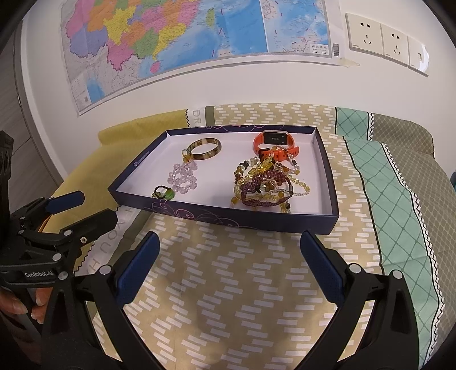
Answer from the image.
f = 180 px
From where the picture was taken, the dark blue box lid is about 14 centimetres away.
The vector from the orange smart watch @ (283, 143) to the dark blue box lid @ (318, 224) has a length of 17 centimetres.
